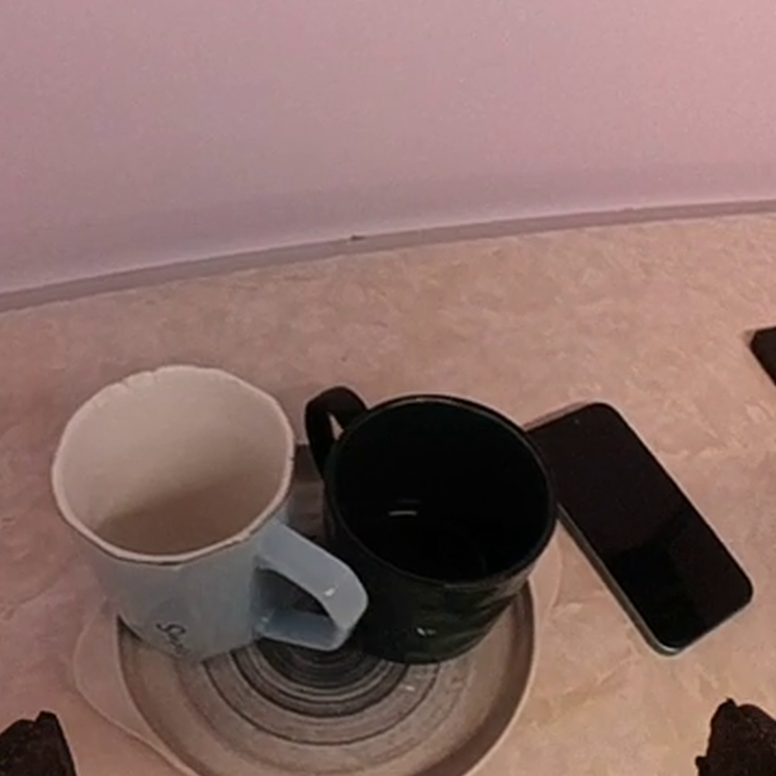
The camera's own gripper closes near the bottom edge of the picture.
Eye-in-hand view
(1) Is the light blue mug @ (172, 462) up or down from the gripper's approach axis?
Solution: down
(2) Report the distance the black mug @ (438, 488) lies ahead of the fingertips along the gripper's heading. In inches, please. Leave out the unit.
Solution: 8.6
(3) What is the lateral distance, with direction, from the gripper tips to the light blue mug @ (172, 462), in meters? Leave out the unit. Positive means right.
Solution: -0.079
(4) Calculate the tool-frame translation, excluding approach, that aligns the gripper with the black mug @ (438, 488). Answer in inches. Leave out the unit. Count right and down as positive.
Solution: +1.1, +3.9
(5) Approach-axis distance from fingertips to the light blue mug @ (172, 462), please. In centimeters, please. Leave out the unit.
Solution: 18.7
